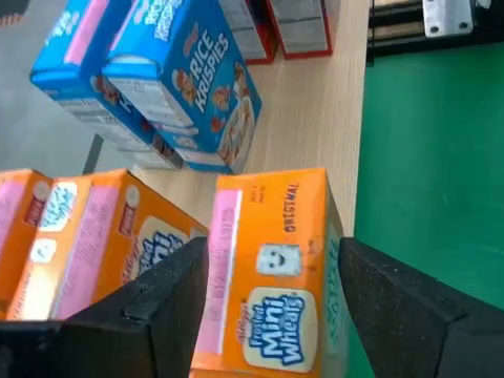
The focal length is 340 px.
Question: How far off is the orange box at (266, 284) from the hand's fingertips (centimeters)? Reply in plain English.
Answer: Straight-line range from the fingertips to the orange box at (266, 284): 1.1 centimeters.

